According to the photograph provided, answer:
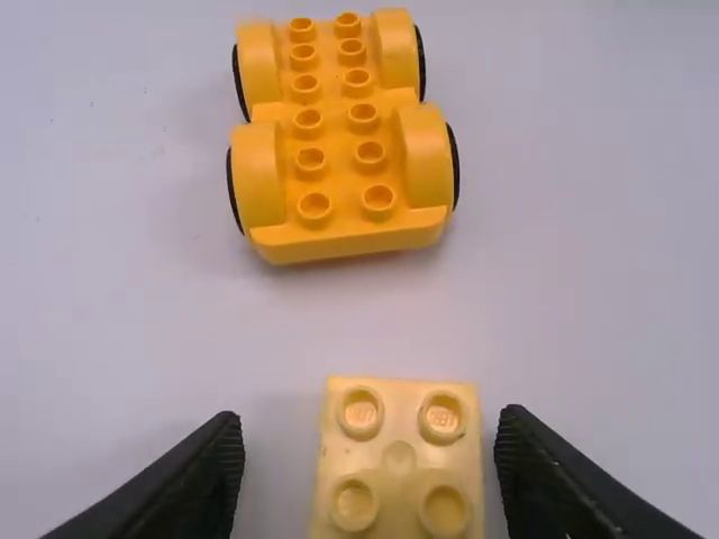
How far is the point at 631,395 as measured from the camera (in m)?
0.109

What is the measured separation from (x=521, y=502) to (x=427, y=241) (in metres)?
0.064

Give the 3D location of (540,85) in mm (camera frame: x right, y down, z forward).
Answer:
(66, -72, 167)

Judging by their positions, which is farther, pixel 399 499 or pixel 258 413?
pixel 258 413

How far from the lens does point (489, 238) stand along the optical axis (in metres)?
0.133

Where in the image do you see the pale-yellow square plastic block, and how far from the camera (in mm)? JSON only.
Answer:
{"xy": [399, 477], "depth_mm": 82}

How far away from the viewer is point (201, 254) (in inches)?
5.21

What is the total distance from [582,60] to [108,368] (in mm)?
199

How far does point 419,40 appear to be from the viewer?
0.478 feet

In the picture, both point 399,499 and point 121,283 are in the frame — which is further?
point 121,283

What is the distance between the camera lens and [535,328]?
0.387ft

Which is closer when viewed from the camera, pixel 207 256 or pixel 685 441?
pixel 685 441

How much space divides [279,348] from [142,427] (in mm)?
38

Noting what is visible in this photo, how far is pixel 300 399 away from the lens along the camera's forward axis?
0.110 metres

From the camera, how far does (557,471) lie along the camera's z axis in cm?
6.7

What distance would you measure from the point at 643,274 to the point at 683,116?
7.4 centimetres

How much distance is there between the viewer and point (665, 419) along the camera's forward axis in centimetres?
10.6

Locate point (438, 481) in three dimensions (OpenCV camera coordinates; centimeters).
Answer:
(1.3, 3.8, 7.9)
